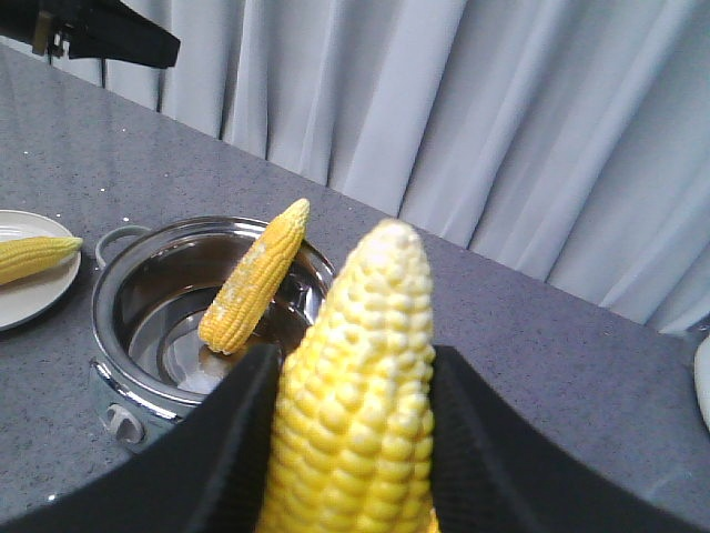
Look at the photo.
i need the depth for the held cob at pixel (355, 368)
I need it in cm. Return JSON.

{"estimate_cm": 10.2}

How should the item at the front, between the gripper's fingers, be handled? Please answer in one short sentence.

Hold it firmly but gently around its middle so that it neither slips nor gets crushed.

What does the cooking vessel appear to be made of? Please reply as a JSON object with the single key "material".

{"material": "metal"}

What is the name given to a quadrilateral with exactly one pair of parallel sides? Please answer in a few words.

A trapezoid (or trapezium)

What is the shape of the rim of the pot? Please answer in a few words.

Round

